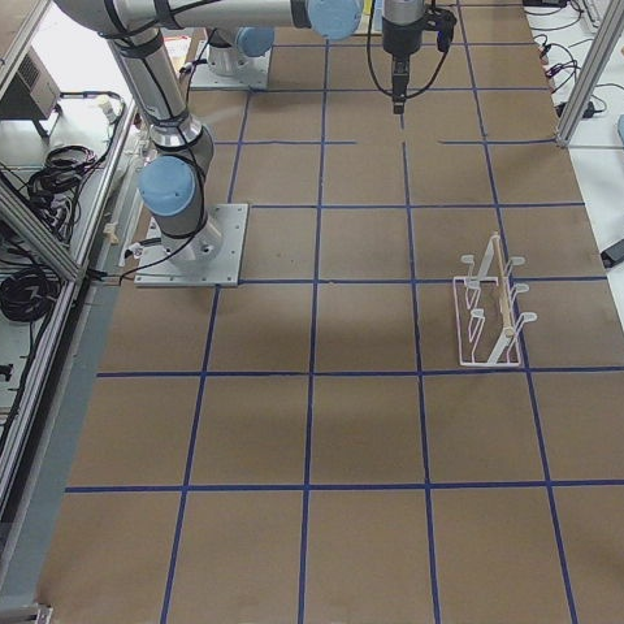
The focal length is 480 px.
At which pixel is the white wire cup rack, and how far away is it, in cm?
(489, 326), 111.5 cm
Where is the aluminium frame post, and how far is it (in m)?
(614, 26), 1.103 m
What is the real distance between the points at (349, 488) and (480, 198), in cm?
82.3
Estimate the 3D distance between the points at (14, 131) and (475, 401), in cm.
264.5
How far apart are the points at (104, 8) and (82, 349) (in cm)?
163.5
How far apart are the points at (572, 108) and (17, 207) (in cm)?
178.4
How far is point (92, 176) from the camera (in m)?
2.245
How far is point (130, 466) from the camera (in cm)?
96.5
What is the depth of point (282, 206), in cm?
130.1
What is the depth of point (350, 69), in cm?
157.9
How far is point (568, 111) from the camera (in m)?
1.331
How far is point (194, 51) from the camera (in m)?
1.654
